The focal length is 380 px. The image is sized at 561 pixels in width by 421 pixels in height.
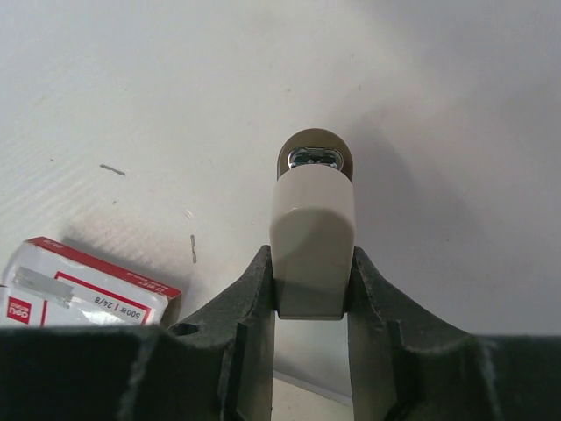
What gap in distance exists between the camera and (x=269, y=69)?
17.8cm

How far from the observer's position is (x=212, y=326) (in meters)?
0.08

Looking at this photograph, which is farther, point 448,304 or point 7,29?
point 7,29

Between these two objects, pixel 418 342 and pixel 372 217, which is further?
pixel 372 217

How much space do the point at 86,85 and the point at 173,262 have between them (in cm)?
9.6

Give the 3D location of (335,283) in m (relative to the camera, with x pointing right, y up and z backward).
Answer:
(0.017, -0.022, -0.113)

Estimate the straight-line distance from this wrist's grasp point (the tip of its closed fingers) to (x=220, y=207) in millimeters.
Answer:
51

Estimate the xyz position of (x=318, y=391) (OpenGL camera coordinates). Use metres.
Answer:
(0.016, -0.077, -0.158)

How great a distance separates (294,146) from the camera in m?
0.14

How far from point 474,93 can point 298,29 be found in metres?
0.09

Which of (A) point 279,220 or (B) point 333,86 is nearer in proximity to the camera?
(A) point 279,220

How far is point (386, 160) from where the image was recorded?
0.17 m

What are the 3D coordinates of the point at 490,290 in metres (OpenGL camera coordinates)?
(0.091, -0.035, -0.155)

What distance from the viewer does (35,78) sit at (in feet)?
0.64

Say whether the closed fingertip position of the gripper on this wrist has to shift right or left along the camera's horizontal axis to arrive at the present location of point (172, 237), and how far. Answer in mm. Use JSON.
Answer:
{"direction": "left", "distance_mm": 62}

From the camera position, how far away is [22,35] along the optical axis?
0.646 ft

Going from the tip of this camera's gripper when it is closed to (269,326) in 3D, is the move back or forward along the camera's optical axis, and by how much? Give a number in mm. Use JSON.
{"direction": "back", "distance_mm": 56}

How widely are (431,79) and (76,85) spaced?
169 mm

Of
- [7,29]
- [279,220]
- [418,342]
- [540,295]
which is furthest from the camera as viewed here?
[7,29]

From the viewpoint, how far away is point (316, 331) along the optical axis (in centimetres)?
16.3

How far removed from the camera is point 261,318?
82mm

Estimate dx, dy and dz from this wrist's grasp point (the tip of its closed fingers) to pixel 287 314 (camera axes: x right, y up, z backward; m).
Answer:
(-0.011, -0.017, 0.026)

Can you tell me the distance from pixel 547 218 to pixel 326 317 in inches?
4.39

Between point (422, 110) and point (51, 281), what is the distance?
0.572 ft

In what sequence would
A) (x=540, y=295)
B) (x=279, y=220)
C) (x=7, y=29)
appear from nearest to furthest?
(x=279, y=220) → (x=540, y=295) → (x=7, y=29)

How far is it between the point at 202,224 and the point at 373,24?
0.12m

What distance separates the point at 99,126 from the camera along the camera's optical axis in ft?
0.61
